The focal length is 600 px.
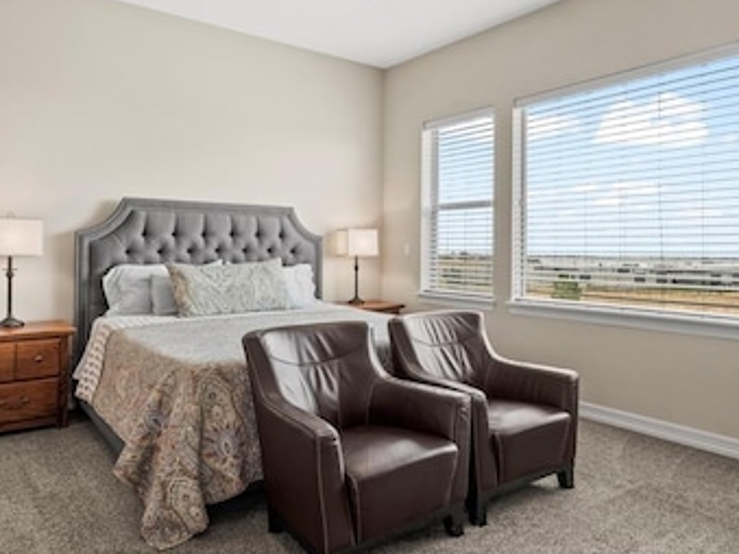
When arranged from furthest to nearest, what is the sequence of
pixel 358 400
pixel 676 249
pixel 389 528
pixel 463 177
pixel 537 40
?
pixel 463 177 > pixel 537 40 > pixel 676 249 > pixel 358 400 > pixel 389 528

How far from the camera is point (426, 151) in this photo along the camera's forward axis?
5.40m

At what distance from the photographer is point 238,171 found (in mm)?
4937

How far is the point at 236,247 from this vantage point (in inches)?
191

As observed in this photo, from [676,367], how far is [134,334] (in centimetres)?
317

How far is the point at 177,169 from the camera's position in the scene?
15.2 ft

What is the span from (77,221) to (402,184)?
2812 millimetres

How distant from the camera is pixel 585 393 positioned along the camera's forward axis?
13.5ft

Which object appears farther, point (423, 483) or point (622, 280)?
point (622, 280)

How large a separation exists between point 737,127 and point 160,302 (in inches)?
148

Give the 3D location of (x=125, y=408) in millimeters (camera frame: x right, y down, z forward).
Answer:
(-1226, 656, 3082)

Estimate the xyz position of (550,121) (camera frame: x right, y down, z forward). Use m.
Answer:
(1.36, -1.17, 4.36)

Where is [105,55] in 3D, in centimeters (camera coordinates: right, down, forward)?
(-190, -160, 425)

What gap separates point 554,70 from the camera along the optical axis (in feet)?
13.8

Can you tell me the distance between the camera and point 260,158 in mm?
5050

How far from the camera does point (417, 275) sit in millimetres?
5526

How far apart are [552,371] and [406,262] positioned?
2.79 m

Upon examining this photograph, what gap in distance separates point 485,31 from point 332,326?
10.4ft

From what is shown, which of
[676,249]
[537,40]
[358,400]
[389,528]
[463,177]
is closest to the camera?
[389,528]

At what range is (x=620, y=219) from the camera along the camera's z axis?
13.0 feet

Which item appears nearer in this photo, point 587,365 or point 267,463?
point 267,463

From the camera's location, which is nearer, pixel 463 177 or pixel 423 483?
pixel 423 483

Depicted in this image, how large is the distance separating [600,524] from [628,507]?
26 cm
